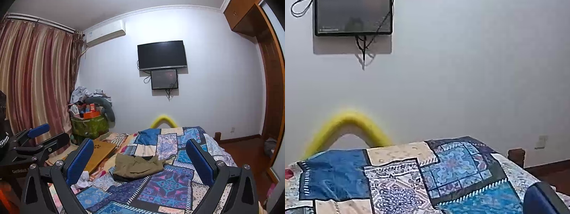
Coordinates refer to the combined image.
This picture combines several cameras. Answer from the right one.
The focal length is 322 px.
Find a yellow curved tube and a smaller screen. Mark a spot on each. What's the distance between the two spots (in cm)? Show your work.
Yellow curved tube: at (348, 126), depth ≈ 174.6 cm
Smaller screen: at (354, 7), depth ≈ 158.9 cm
Gap across the image ≈ 62.0 cm
Depth gap = 174.6 - 158.9 = 15.7 cm
Total distance = √(gap across the image² + depth gap²) = √(62.0² + 15.7²) = 64.0 cm
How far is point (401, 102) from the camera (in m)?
1.799
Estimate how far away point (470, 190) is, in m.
0.874
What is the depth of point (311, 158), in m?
1.032
